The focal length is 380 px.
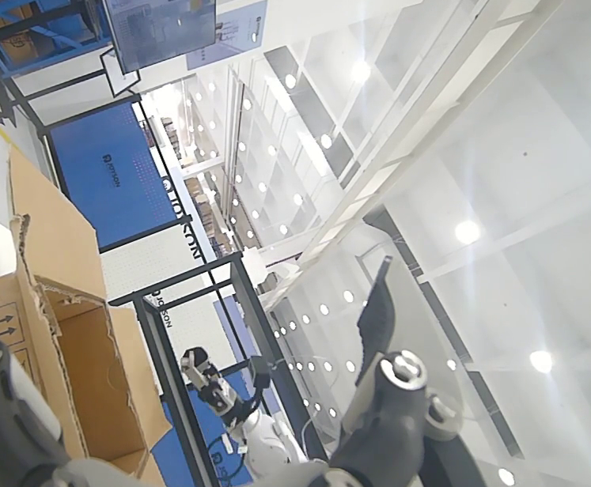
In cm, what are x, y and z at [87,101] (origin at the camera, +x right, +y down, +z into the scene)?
(-206.6, -145.7, 345.6)

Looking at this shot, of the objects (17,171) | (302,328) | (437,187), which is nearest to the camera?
(17,171)

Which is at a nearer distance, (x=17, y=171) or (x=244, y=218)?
(x=17, y=171)

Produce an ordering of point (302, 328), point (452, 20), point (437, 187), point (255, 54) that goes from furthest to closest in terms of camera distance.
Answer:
point (302, 328) > point (437, 187) > point (452, 20) > point (255, 54)

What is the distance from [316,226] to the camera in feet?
20.75

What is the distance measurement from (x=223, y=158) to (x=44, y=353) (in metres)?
5.90

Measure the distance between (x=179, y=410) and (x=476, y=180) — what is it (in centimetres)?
514.5

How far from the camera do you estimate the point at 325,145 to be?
5784 mm

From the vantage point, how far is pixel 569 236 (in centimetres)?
482.2

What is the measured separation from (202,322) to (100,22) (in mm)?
2548

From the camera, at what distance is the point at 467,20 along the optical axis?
462.1 cm

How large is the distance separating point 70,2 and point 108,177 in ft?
5.24

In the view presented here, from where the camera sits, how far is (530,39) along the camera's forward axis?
4.79 meters

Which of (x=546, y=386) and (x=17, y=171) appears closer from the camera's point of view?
(x=17, y=171)

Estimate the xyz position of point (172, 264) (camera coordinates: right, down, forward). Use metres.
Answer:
(-1.111, 0.193, 3.334)

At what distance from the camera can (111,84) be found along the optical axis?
294.0 centimetres

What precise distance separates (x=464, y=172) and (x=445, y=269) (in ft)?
4.24

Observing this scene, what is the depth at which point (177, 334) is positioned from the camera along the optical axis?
10.510ft

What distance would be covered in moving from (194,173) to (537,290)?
460.5cm

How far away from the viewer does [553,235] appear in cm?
493.3

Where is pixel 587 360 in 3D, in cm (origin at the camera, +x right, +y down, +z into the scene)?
(315.2, 128.0, 476.2)

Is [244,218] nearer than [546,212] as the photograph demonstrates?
No

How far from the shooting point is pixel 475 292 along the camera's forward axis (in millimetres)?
5501
